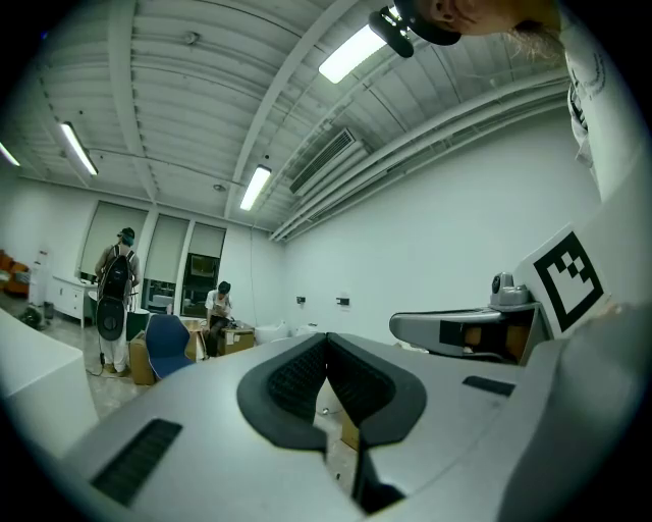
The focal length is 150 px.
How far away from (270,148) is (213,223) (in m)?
2.531

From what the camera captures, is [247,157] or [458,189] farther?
[247,157]

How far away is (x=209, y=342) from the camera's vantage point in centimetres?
187.0

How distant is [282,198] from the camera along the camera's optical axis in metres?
2.910

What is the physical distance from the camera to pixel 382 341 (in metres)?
1.634

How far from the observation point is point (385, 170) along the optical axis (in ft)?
5.940

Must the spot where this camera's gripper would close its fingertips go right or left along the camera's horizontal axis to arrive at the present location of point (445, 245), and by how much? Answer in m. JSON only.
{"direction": "right", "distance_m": 1.178}

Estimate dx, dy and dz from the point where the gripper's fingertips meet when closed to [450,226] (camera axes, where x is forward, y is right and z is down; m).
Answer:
(1.159, 1.236, -0.363)

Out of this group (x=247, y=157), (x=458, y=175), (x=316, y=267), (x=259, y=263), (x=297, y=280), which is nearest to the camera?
(x=458, y=175)

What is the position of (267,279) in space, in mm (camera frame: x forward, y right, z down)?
(3788, -1464, 555)

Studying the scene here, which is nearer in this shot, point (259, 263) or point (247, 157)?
point (247, 157)

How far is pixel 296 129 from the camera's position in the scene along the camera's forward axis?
5.005ft

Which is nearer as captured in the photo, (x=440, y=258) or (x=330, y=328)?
(x=440, y=258)

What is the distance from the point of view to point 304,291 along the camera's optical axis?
121.93 inches

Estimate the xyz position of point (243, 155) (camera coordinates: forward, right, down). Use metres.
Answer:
(1.635, -1.034, -1.315)

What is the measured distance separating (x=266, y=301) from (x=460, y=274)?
3811 millimetres

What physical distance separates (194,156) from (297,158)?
1619mm

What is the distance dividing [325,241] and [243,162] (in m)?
1.815

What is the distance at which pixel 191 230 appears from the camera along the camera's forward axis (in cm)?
290.3

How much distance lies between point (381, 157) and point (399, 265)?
1311mm

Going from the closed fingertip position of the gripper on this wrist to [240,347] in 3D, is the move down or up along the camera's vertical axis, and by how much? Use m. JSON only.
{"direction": "down", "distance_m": 1.373}

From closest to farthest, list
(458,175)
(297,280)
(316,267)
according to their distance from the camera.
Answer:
(458,175) → (316,267) → (297,280)

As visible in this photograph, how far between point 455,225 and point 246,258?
400.0 centimetres

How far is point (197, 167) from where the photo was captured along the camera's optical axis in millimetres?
1879

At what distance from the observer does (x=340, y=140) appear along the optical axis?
1478 millimetres

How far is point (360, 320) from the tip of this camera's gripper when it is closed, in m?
2.037

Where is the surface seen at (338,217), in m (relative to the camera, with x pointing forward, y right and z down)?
(2.632, 0.240, -0.705)
